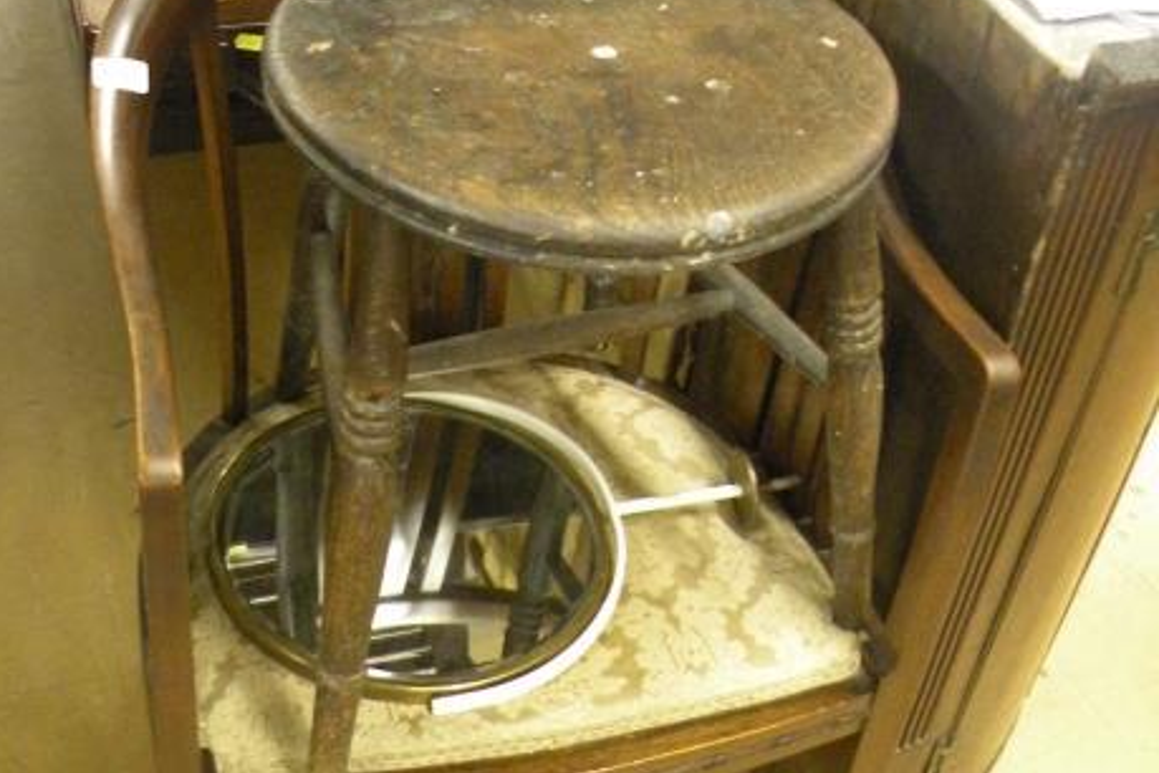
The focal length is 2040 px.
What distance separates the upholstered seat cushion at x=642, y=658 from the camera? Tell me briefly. 1.3 meters, roughly.
